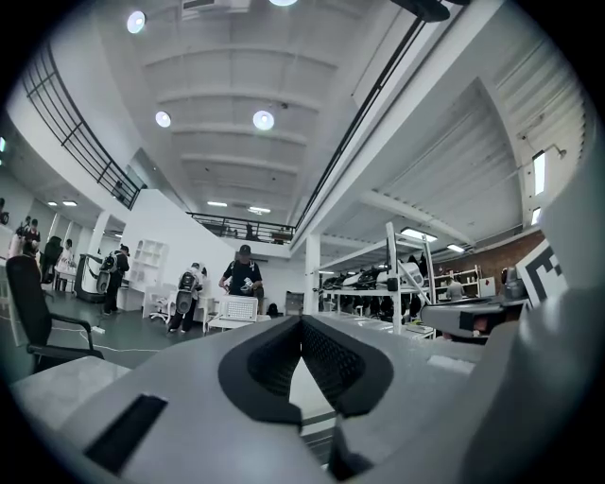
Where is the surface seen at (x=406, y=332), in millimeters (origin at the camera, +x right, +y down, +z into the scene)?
(975, 829, 1032)

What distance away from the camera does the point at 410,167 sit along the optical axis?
148.7 centimetres

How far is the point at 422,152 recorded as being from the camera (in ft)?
4.06

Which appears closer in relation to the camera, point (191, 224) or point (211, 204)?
point (191, 224)

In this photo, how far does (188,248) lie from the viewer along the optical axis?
9.999 feet

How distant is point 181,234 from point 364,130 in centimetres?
431.3

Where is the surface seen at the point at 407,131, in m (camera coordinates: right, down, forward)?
(0.903, -0.954, 0.858)

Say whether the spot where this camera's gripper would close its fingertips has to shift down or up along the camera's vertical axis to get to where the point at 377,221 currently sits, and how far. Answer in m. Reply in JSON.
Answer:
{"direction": "up", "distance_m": 0.534}

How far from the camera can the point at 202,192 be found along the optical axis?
17.988 feet

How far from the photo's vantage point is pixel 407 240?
3.860 ft

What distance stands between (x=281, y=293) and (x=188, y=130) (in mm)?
6738

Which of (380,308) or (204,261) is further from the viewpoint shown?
(204,261)

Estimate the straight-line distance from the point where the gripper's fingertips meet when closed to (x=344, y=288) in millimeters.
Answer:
1739

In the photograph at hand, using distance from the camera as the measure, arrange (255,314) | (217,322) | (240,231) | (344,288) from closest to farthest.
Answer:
(217,322), (255,314), (344,288), (240,231)

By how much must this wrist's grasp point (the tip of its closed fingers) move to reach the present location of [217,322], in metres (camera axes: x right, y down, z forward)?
(-0.872, 0.765, 1.133)

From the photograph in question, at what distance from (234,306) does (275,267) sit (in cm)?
419.8

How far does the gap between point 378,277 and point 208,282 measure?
3491mm

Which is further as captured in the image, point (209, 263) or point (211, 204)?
point (211, 204)

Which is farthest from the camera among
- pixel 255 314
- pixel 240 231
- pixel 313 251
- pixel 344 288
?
pixel 240 231

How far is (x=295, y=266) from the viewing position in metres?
5.74

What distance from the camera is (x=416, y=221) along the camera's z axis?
2.61 meters

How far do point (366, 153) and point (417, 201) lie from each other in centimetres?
161.1

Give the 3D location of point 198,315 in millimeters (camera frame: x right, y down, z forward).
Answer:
(-2419, 1689, 2738)

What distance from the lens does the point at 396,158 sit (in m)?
1.15

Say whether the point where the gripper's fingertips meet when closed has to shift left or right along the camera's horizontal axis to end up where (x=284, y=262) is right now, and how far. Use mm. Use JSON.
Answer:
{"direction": "left", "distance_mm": 718}

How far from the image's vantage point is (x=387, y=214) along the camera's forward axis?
2544mm

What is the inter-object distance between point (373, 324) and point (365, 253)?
2.925ft
